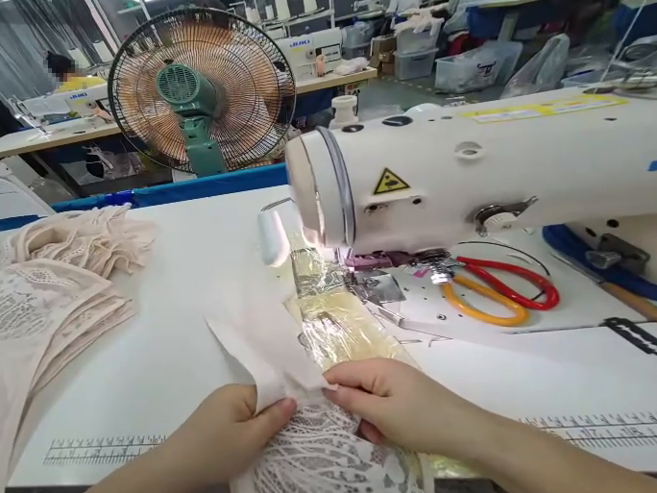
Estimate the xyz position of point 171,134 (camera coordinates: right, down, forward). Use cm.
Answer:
(-40.9, -39.6, 71.3)

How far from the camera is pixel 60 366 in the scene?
0.284 meters

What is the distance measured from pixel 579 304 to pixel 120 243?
1.840ft

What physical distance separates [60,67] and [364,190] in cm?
279.3

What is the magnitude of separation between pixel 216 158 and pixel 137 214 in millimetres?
277

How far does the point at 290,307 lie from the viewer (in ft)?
1.184

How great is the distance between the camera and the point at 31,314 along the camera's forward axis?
28.5 centimetres

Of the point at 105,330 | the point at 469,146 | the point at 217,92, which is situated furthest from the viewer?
the point at 217,92

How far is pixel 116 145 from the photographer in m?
1.432

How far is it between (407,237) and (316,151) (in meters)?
0.122

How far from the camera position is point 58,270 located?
0.325 metres

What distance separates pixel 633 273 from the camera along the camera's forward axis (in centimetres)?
36.7

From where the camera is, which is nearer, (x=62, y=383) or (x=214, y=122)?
(x=62, y=383)

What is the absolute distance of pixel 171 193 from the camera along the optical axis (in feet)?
2.173

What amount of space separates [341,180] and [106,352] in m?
0.371

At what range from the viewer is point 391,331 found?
337 mm

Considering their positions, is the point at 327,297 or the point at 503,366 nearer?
the point at 503,366

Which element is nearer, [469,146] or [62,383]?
[469,146]

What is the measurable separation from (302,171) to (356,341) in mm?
238

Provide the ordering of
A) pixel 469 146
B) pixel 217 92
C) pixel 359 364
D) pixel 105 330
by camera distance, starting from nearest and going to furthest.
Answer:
pixel 469 146 → pixel 359 364 → pixel 105 330 → pixel 217 92

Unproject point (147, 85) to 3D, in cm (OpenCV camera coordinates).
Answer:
(-44.5, -54.0, 65.4)

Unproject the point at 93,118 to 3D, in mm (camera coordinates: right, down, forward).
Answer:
(-1137, -838, 1224)

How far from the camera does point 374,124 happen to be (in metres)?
0.205
